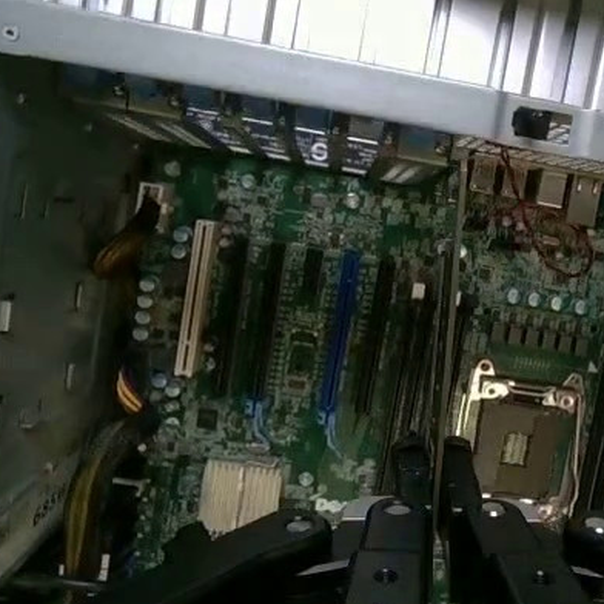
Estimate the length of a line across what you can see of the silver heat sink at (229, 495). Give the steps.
Actual size: about 4.6 cm
Endpoints: (201, 495), (282, 495)
Size in the image = 282 - 201 = 81 px
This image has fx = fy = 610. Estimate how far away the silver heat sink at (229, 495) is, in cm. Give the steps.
Distance = focal length * actual size / size in the image = 610 * 4.6 / 81 = 34.6 cm
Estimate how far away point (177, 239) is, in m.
0.33
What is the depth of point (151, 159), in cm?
33.3
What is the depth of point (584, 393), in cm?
36.7
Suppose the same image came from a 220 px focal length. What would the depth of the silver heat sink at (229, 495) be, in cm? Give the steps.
Distance = focal length * actual size / size in the image = 220 * 4.6 / 81 = 12.5 cm
